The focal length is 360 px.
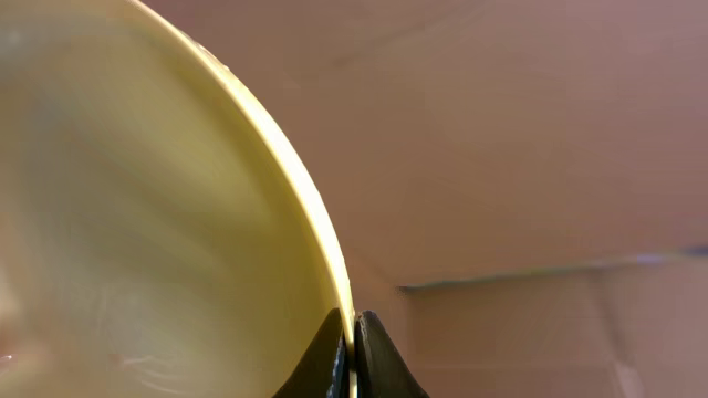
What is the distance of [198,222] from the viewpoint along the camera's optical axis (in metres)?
0.117

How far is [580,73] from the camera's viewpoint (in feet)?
1.290

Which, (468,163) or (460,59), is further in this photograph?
(468,163)

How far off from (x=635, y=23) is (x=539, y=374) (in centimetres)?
60.4

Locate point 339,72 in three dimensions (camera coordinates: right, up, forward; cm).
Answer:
(-1.4, 15.4, 44.0)

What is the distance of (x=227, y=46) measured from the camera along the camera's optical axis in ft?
1.368

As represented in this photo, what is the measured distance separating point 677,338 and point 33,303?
0.819m

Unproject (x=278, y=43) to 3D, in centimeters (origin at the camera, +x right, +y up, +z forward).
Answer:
(-8.4, 17.8, 41.3)

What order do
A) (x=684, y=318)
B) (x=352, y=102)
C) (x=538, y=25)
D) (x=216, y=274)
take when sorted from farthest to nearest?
(x=684, y=318) → (x=352, y=102) → (x=538, y=25) → (x=216, y=274)

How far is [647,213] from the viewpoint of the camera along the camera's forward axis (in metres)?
0.582

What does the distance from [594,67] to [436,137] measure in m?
0.193

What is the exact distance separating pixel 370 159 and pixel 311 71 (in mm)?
166

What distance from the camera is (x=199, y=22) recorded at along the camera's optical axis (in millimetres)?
395

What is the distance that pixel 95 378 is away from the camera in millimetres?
140

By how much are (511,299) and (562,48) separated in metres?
0.530

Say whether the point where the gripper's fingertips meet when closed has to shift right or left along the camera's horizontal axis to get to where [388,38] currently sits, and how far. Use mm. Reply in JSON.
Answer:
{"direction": "right", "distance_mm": 43}

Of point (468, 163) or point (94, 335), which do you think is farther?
point (468, 163)

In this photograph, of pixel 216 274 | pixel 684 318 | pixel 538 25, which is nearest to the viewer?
pixel 216 274

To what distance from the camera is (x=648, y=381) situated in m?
0.586

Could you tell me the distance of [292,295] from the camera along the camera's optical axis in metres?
0.114

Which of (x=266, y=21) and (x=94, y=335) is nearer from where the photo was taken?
(x=94, y=335)

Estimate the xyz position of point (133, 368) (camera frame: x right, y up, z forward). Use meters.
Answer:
(-0.083, -0.066, 0.136)

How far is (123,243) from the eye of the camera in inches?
4.90

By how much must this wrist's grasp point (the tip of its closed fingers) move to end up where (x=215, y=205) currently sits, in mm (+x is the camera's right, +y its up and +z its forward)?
(-43, 32, 19)

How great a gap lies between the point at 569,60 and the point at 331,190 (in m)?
0.379

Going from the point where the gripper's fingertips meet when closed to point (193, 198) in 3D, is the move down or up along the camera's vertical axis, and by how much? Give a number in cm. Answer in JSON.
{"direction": "up", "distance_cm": 3.5}

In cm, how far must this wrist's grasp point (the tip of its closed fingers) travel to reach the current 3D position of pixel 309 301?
2.2
